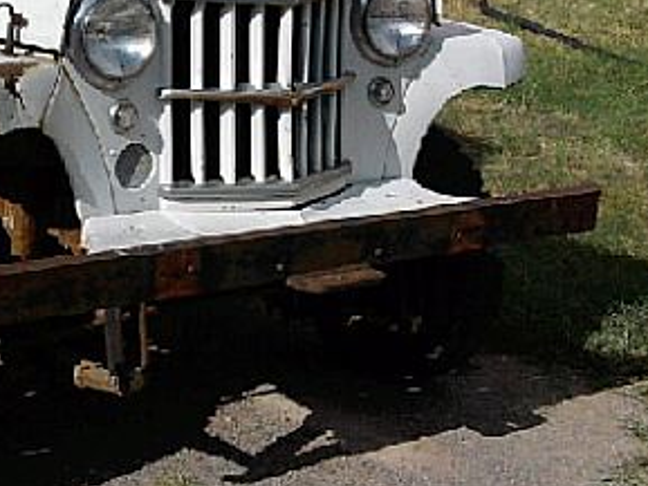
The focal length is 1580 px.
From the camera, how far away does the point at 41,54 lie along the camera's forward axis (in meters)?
3.65

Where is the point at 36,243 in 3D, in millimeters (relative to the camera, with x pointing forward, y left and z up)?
(4013, 733, -1)

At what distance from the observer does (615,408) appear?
486 cm

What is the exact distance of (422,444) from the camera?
454 cm

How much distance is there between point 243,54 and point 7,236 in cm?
85

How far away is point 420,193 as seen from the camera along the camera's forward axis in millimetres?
4286

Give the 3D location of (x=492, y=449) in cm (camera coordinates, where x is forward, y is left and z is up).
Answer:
(452, -47, -58)

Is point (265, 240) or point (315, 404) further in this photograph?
point (315, 404)

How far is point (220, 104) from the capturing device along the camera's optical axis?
152 inches

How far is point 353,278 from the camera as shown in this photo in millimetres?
3925

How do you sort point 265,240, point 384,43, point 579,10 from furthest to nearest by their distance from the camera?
point 579,10, point 384,43, point 265,240

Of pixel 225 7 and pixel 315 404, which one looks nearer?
pixel 225 7

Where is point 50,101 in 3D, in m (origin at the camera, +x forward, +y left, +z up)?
(3.59, 0.63, 0.32)

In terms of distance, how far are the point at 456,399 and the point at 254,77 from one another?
1458mm

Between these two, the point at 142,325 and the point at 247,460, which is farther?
the point at 247,460

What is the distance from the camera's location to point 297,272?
3.70 meters

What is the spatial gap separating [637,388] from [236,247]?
75.1 inches

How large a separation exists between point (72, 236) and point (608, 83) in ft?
18.0

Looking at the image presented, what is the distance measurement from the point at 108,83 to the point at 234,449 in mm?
1244

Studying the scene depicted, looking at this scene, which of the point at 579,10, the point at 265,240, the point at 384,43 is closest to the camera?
the point at 265,240

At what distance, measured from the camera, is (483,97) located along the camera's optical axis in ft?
28.9

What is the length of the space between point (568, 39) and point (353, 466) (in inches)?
235

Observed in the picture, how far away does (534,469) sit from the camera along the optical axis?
14.5 ft
